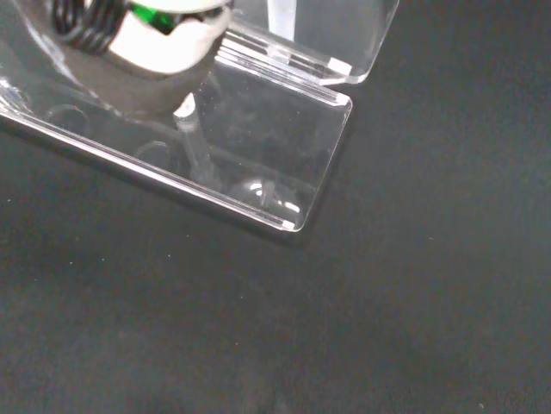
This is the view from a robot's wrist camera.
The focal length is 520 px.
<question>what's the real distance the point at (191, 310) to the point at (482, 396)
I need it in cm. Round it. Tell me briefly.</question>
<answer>roughly 17 cm</answer>
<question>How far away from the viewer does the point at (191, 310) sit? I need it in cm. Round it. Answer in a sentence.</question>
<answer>It's roughly 30 cm from the lens.</answer>
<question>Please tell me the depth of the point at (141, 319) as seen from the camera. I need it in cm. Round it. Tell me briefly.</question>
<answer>Depth: 30 cm.</answer>
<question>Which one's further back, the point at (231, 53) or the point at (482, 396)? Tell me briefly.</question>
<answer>The point at (231, 53).</answer>
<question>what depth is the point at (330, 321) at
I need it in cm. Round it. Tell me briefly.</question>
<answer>About 30 cm from the camera.</answer>
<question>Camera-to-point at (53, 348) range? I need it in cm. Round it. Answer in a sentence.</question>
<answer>The camera is 29 cm from the point at (53, 348).</answer>
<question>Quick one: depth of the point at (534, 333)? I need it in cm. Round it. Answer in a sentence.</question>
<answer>It's about 30 cm away.</answer>
